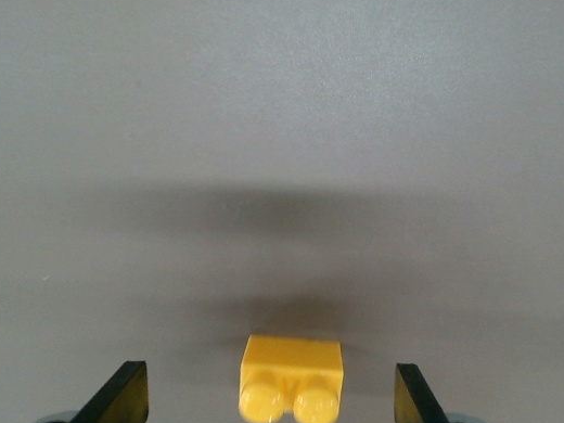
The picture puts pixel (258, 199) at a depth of 26.8 cm.
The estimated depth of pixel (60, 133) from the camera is 26.7 cm.
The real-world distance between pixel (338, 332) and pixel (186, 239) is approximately 11.9 cm.
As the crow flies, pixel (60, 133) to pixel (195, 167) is 8.7 cm.
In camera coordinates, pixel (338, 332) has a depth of 28.2 cm.
